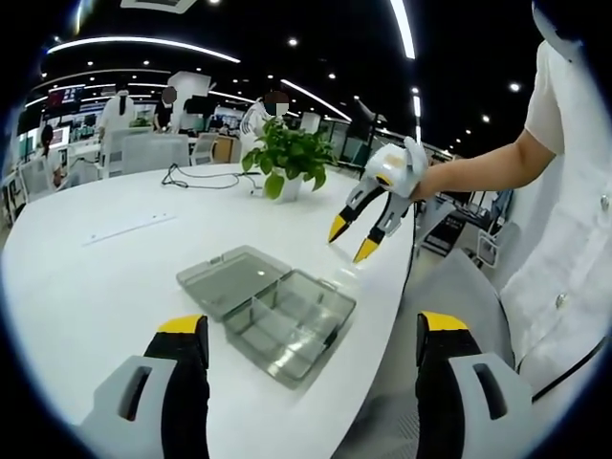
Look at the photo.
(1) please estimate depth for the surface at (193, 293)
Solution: about 23.9 cm
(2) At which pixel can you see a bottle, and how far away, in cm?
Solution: There isn't a bottle in this view.
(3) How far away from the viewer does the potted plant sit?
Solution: about 66.9 cm
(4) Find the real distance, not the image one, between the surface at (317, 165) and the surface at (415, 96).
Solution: about 441.7 cm
